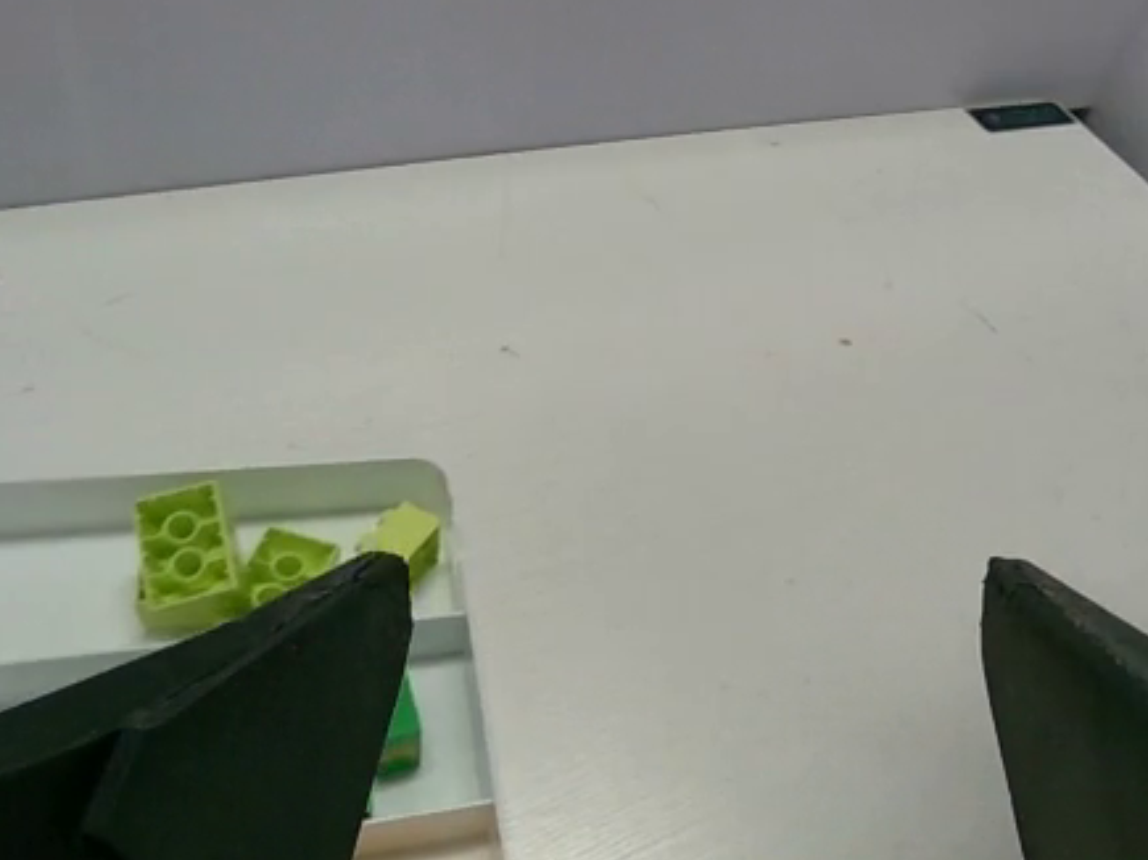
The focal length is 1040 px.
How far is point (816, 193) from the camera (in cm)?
73.5
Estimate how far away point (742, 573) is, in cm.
51.0
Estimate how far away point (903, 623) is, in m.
0.514
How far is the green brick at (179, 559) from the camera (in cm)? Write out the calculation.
True size ≈ 3.7 cm
Endpoints: (141, 566), (233, 551)
Apparent size = √((233 - 141)² + (566 - 551)²) = 93 px
Depth = focal length · true size / apparent size = 1040 · 3.7 / 93 = 41.4 cm
